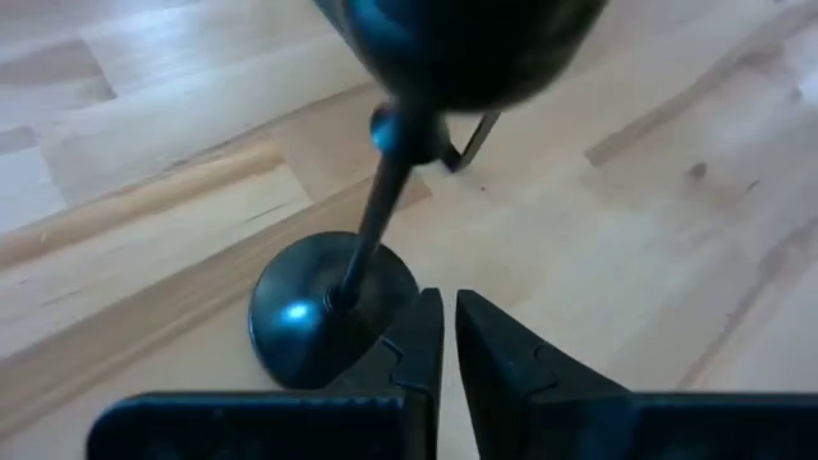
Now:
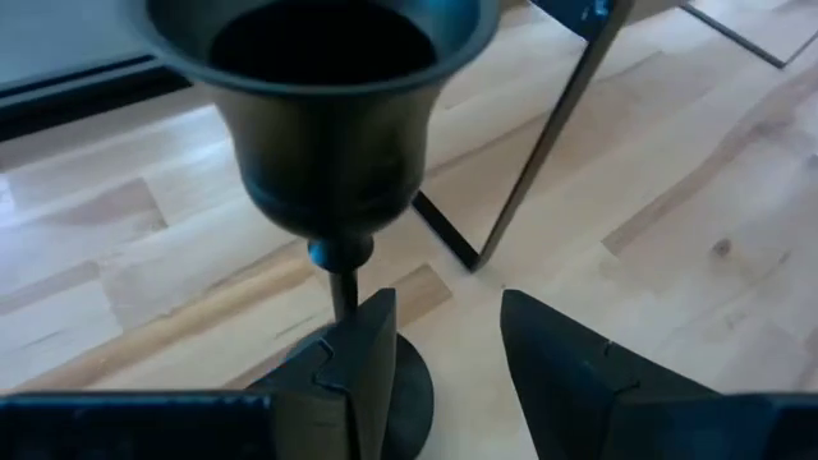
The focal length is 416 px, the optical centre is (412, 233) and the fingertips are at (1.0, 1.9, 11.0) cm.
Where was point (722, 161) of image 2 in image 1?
[708, 88]
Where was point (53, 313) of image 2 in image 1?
out of view
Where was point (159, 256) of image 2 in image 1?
[107, 128]
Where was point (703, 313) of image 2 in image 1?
[672, 232]
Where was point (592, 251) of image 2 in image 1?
[574, 162]
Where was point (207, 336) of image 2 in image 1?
[169, 217]
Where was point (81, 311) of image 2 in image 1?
[16, 180]
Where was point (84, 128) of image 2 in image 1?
out of view
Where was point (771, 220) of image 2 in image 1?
[749, 147]
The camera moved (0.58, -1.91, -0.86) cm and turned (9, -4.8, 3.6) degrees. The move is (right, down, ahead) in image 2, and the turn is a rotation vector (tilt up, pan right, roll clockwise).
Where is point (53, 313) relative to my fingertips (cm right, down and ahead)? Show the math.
Match in image 1: out of view, so can't triangulate
Estimated depth ~ 17.6 cm
Right of the camera ~ -15.4 cm
Down from the camera ~ 3.4 cm
From the fingertips = (right, down, depth) - fingertips = (-15.4, 3.4, 17.6) - (1.0, 1.9, 11.0) = (-16.4, 1.5, 6.6) cm
Between the fingers? no
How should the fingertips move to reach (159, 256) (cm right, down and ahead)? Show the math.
Match in image 1: (107, 128)
Lens distortion: small
With the camera's turn undone = (107, 128) rotated by (-9, 4.8, -3.6) degrees = (160, 216)
Disparity in y = 216 - 256 = -40 px
Pixels from centre = 216 - 233 = -17 px
Depth = (focal length * move down - pixels from centre * move ahead) / disparity = (416 * (-1.91) - (-17) * (-0.86)) / (-40) = (-794.56 - 14.62) / (-40) = -809.18 / (-40) = 20.2 cm
Right of the camera = (x - centre x) * depth / focal length = (159 - 412) * 20.2 / 416 = -12.3 cm
Down from the camera = (y - centre y) * depth / focal length = (256 - 233) * 20.2 / 416 = 1.1 cm
From the fingertips = (right, down, depth) - fingertips = (-12.3, 1.1, 20.2) - (1.0, 1.9, 11.0) = (-13.3, -0.8, 9.2) cm
Between the fingers? no
